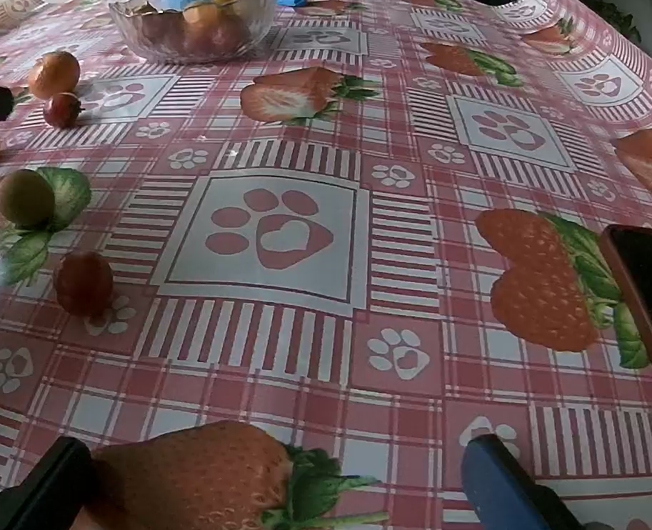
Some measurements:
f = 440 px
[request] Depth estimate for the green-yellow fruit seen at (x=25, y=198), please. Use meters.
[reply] 0.155m
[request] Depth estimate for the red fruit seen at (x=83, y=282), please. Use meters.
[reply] 0.128m
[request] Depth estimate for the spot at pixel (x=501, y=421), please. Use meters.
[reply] 0.122m
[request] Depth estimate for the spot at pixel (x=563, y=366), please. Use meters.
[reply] 0.138m
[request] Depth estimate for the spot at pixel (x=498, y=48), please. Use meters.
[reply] 0.385m
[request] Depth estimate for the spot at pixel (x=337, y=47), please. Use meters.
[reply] 0.324m
